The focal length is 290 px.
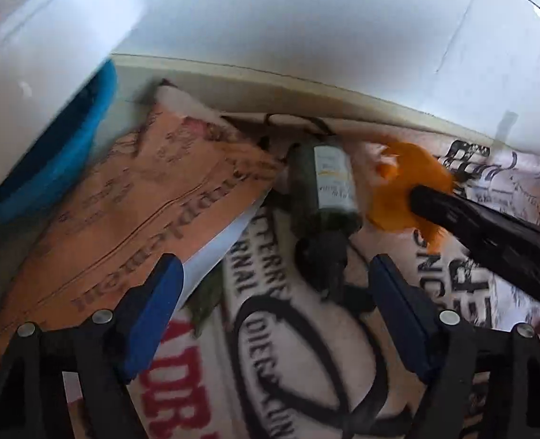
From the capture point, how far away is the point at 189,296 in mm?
173

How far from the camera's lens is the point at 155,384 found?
0.14m

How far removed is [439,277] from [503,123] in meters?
0.16

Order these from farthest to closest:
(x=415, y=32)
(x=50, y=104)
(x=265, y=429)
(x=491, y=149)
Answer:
(x=491, y=149), (x=415, y=32), (x=265, y=429), (x=50, y=104)

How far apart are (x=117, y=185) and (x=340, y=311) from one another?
0.574ft

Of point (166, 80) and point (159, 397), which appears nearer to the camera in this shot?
point (159, 397)

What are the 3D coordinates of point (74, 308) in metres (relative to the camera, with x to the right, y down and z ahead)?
(-0.122, 0.060, 0.148)

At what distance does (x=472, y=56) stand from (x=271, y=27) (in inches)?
6.27

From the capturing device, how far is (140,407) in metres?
0.13

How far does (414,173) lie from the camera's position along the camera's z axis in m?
0.17

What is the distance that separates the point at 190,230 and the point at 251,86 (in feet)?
0.39

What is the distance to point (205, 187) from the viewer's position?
0.20 m

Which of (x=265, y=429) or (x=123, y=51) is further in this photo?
(x=123, y=51)

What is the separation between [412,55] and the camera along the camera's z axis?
0.572ft

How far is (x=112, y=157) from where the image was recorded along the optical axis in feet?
0.65

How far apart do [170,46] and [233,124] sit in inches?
3.42

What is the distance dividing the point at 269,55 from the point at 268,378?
22.3 centimetres

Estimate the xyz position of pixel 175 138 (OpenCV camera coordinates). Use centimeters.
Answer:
(-7.1, -5.9, 20.4)

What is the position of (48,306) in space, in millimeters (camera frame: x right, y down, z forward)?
(-140, 61, 141)

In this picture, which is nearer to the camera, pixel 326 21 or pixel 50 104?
pixel 50 104

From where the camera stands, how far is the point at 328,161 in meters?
0.18

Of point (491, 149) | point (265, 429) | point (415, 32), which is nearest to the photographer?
point (265, 429)

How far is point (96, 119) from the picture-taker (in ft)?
0.51
